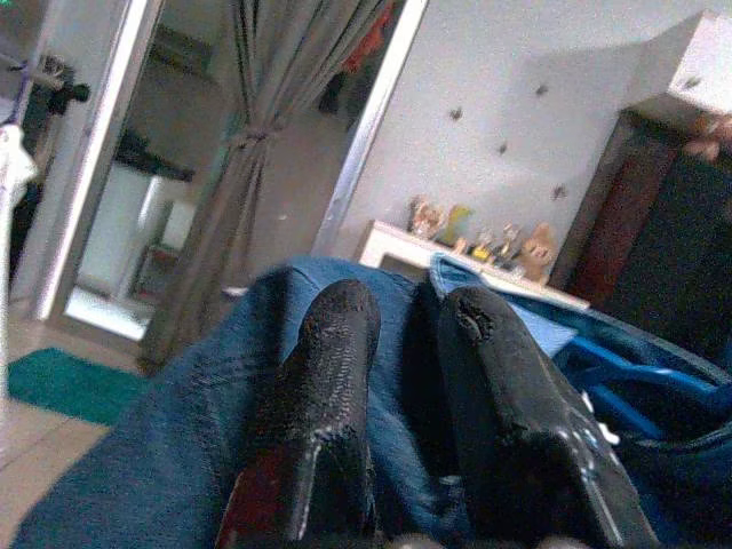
distance camera to pixel (177, 361) (meters): 0.151
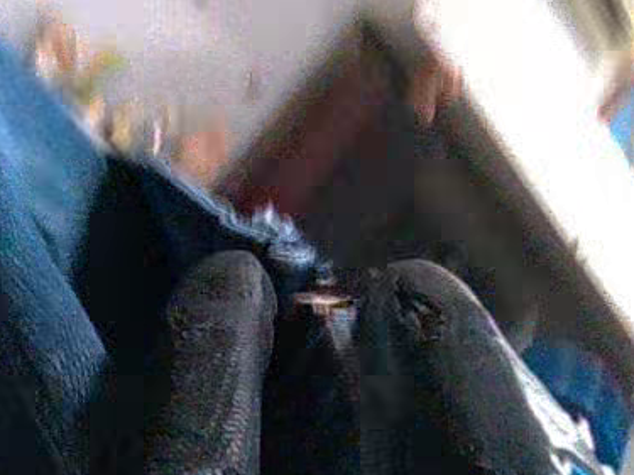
distance camera to pixel (303, 266) (meters): 0.113
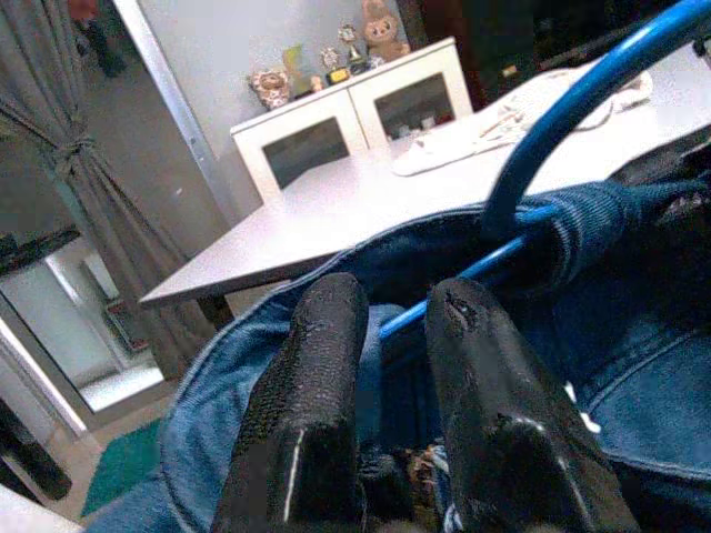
distance camera to pixel (379, 132) (meters): 1.237
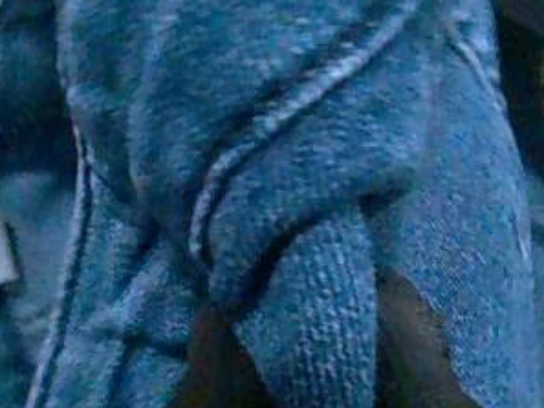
distance camera to pixel (486, 118) (meters): 0.120
